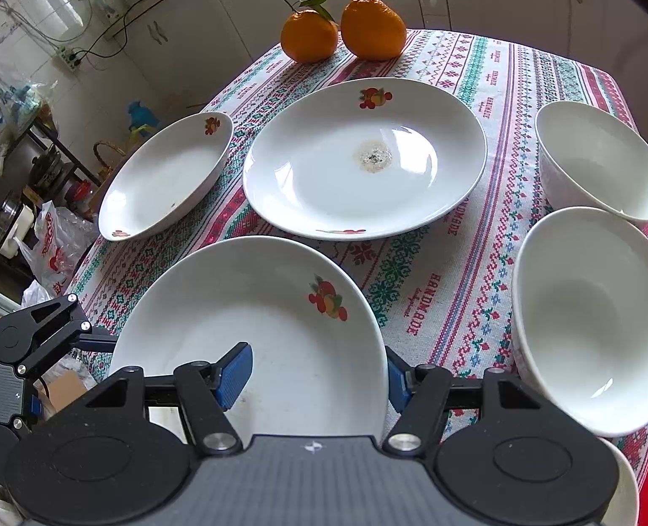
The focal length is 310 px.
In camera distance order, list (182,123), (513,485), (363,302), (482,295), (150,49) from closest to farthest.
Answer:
(513,485) → (363,302) → (482,295) → (182,123) → (150,49)

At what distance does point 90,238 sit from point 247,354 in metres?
1.182

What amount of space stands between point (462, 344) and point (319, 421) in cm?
8.6

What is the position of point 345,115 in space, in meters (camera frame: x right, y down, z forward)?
(0.021, -0.136, 0.266)

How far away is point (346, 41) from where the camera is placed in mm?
319

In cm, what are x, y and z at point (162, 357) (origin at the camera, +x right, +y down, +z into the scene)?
(-10.0, 5.8, 17.0)

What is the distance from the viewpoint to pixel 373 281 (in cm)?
18.9

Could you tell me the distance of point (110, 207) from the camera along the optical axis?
0.290 metres

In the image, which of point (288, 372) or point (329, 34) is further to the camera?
point (329, 34)

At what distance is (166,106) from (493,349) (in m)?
2.034

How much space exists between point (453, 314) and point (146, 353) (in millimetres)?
185

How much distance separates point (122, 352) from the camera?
6.30 inches

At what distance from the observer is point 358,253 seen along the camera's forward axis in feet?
0.664

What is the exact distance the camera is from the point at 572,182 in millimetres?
124

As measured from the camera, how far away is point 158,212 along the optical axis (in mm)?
287

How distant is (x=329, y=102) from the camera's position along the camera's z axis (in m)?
0.263

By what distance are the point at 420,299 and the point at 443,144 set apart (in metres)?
0.126

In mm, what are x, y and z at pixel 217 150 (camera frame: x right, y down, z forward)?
(-113, -122, 308)

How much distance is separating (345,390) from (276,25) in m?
1.271

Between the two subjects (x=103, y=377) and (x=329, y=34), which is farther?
(x=329, y=34)

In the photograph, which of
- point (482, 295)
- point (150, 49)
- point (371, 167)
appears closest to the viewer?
point (482, 295)

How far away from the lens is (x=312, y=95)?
0.261 m

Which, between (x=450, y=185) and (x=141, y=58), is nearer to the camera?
(x=450, y=185)
